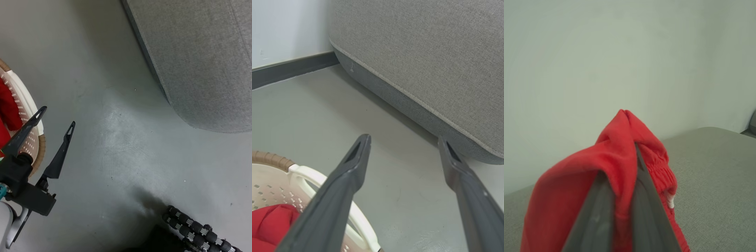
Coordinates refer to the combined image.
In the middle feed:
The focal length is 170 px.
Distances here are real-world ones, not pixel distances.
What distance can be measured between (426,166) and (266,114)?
1.241ft

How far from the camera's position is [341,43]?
0.418 metres

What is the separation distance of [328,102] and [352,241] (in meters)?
0.368

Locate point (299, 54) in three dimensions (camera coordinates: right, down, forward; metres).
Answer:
(-0.205, -0.191, 0.487)

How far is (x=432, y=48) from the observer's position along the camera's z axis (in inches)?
11.39

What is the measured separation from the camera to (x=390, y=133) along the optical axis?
1.448 ft

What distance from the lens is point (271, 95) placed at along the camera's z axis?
1.445 ft

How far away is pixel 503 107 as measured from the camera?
25.3cm

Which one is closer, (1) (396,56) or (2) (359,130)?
(1) (396,56)

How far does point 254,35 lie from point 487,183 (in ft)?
2.091

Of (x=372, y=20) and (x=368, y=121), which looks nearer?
(x=372, y=20)

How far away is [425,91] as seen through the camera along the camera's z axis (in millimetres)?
332

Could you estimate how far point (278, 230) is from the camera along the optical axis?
188mm

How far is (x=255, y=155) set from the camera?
0.575 ft

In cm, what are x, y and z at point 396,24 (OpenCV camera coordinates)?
(3.6, -18.7, 31.3)

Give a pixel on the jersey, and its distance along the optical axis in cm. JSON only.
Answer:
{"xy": [258, 227], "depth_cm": 18.5}

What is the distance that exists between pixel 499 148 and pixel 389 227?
252 millimetres

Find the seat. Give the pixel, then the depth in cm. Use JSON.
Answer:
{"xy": [469, 66], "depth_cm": 26.3}

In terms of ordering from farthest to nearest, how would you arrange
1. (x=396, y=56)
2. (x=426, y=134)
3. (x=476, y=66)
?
(x=426, y=134) → (x=396, y=56) → (x=476, y=66)
